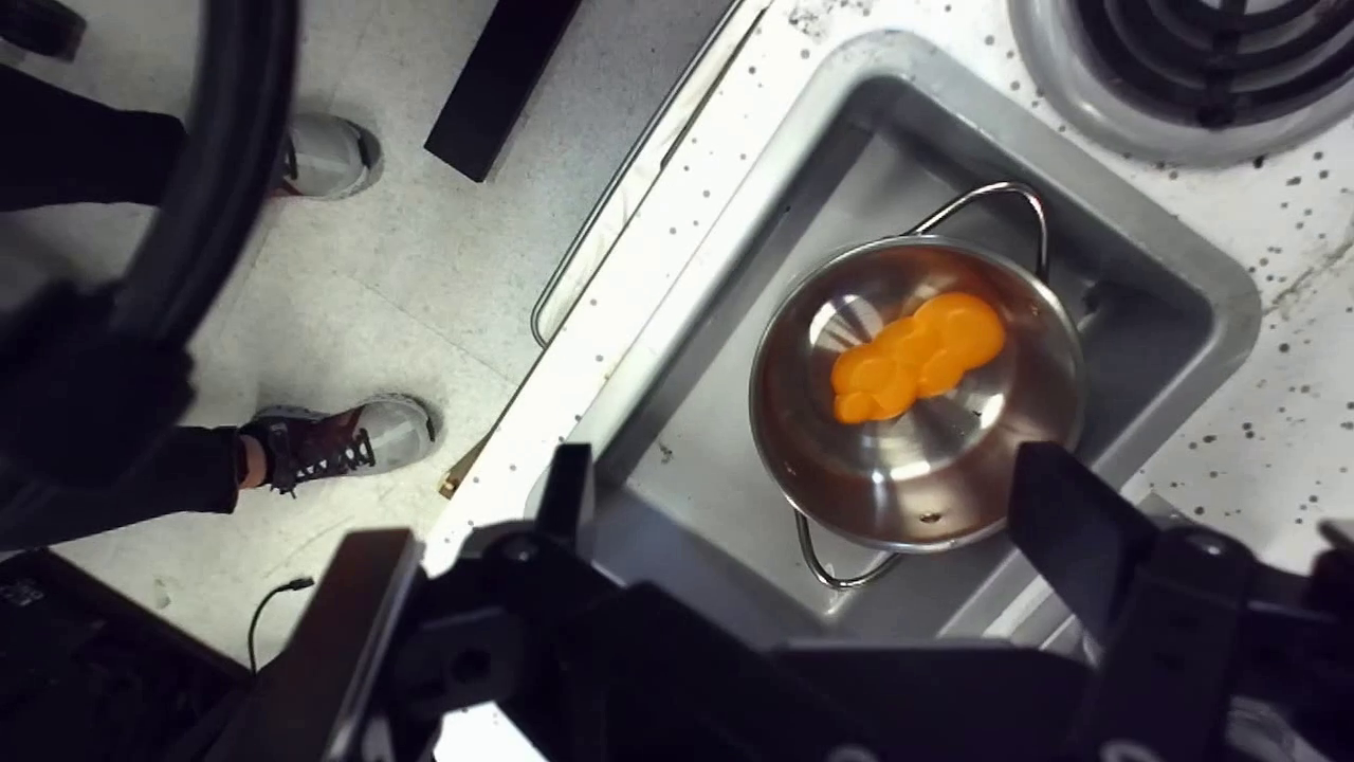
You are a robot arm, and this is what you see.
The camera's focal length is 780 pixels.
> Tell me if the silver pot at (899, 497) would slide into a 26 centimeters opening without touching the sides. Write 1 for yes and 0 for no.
1
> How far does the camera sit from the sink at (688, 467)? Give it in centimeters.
Estimated at 39.2 centimeters.
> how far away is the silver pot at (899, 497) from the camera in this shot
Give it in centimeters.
The camera is 34.4 centimeters from the silver pot at (899, 497).
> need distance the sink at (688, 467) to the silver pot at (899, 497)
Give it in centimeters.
Around 10.5 centimeters, point to point.
